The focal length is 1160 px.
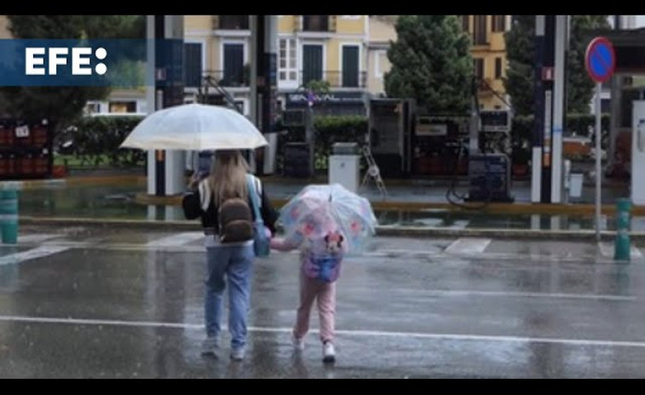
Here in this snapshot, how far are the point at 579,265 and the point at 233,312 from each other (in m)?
7.29

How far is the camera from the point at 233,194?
28.9 ft

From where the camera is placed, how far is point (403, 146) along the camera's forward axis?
28.7 m

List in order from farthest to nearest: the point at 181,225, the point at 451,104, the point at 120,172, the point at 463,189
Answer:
1. the point at 451,104
2. the point at 120,172
3. the point at 463,189
4. the point at 181,225

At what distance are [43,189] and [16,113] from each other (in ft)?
17.7

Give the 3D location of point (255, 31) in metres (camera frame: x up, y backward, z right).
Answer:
(4.10, -28.67, -1.67)

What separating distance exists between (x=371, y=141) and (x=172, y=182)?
7.02 m

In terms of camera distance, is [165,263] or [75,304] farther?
[165,263]

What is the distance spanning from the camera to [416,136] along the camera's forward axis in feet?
94.8

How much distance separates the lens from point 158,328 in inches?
404

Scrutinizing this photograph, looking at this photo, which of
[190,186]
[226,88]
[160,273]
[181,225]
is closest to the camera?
[190,186]

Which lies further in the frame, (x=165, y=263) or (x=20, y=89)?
(x=20, y=89)

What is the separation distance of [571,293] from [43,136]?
18.0 metres

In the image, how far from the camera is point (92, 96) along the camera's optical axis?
30891 millimetres

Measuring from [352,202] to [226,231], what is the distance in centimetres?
101

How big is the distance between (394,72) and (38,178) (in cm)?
2444

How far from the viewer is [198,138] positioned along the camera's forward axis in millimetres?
9117

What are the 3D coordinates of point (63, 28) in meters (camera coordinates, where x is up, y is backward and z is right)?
(4.37, -29.98, -6.72)

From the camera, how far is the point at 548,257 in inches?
633

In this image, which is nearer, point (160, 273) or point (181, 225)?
point (160, 273)

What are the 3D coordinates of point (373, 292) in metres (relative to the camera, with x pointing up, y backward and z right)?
(-1.02, -12.45, 0.55)

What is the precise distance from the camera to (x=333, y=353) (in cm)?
898

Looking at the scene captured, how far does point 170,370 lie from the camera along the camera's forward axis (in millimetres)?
8648
